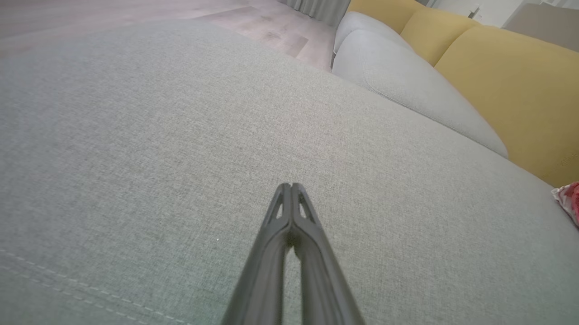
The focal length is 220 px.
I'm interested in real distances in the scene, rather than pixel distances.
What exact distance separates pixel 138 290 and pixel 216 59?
10.97 inches

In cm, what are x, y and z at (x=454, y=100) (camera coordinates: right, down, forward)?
(57.2, -24.9, 74.7)

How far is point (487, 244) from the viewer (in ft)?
0.716

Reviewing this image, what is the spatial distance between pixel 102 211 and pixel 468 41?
1.712m

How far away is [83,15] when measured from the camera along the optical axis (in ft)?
3.283

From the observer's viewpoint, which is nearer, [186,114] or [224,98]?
[186,114]

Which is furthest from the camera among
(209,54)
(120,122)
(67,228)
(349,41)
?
(349,41)

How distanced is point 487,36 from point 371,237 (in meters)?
1.496

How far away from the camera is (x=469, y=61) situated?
110.7cm

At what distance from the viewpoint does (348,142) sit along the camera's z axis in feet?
0.824

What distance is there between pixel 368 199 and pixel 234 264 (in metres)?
0.130

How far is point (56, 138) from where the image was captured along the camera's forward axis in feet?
0.496

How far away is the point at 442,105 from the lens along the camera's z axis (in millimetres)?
660

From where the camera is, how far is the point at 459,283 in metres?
0.182

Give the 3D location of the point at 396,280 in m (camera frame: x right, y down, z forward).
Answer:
(0.082, 0.083, 0.167)

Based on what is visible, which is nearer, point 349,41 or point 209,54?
point 209,54

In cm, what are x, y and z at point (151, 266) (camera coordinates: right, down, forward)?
(-8.1, 5.6, 12.8)

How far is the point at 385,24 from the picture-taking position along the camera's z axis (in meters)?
2.296

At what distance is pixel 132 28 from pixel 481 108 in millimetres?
1207

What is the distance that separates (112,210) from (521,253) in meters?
0.383

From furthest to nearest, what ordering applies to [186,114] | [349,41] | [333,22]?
1. [333,22]
2. [349,41]
3. [186,114]

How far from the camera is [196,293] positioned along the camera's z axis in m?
0.127

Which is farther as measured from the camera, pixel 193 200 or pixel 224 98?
pixel 224 98
